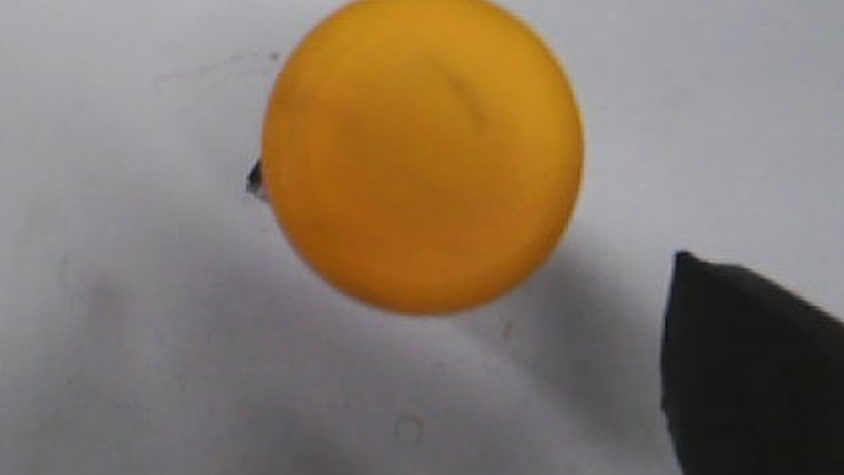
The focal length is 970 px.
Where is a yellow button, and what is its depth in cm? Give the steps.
Pixel: (422, 154)
Endpoints: (263, 150), (582, 150)
Span in pixels = 582 - 263 = 319 px
True span ≈ 3.8 cm
Distance = focal length * true span / span in pixels = 970 * 3.8 / 319 = 11.6 cm
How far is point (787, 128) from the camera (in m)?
0.19
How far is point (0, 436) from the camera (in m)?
0.18
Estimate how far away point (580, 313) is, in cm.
18.5
